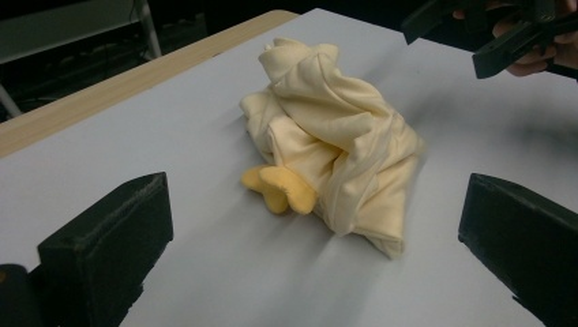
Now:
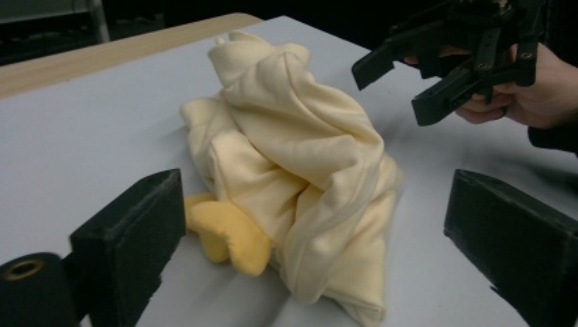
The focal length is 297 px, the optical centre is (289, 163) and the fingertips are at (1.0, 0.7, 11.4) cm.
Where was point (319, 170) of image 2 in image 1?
[346, 138]
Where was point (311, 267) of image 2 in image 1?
[343, 204]
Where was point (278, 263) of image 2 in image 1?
[322, 211]
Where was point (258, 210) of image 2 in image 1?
[305, 172]
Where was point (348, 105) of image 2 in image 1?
[367, 90]
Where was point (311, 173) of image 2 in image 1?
[341, 142]
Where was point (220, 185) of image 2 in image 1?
[277, 155]
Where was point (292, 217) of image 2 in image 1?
[330, 175]
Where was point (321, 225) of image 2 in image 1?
[349, 174]
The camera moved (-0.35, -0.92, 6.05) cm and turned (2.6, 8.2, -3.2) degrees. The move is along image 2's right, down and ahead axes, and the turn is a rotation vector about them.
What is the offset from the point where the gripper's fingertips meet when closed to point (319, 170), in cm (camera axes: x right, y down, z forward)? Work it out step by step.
In image 1: (346, 138)
Lens distortion: small, but the parallax is too slight for a reliable depth
Depth ≈ 13.6 cm
Right of the camera = (x − centre x) × depth / focal length = (319 − 289) × 13.6 / 297 = 1.4 cm
Down from the camera = (y − centre y) × depth / focal length = (170 − 163) × 13.6 / 297 = 0.3 cm
Offset = (right, down, depth) − fingertips = (1.4, 0.3, 13.6) − (1.0, 0.7, 11.4) = (0.4, -0.4, 2.2) cm
Is that point where the fingertips would close? no
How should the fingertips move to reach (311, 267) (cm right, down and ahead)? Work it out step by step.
In image 1: (343, 204)
Lens distortion: small
Without the rotation = (343, 204) rotated by (-2.6, -8.2, 3.2) degrees = (297, 219)
Parallax in y = 219 − 267 = -48 px
Pixels from centre = 219 − 163 = 56 px
Depth = (focal length × move down − pixels from centre × move ahead) / parallax = (297 × (-0.92) − 56 × 6.05) / (-48) = (-273.24 − 338.8) / (-48) = -612.04 / (-48) = 12.8 cm
Right of the camera = (x − centre x) × depth / focal length = (311 − 289) × 12.8 / 297 = 0.9 cm
Down from the camera = (y − centre y) × depth / focal length = (267 − 163) × 12.8 / 297 = 4.5 cm
Offset = (right, down, depth) − fingertips = (0.9, 4.5, 12.8) − (1.0, 0.7, 11.4) = (-0.1, 3.8, 1.4) cm
Is that point where the fingertips would close? no
